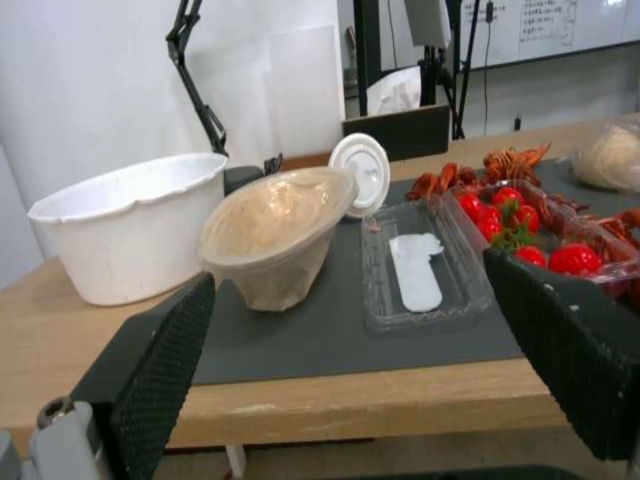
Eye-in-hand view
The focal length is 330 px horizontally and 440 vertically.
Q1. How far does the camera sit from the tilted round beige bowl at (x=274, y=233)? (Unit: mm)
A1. I'd estimate 390 millimeters.

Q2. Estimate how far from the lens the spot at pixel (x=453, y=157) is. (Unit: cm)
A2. 68.2 centimeters or so.

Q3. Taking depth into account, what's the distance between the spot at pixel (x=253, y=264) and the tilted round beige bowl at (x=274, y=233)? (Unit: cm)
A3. Approximately 14.5 centimeters.

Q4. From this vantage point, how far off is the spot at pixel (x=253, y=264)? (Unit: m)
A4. That's 0.246 meters.

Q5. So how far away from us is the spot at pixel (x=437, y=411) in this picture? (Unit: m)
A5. Close to 0.212 meters.

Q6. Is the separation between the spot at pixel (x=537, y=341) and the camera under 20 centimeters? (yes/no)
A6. yes

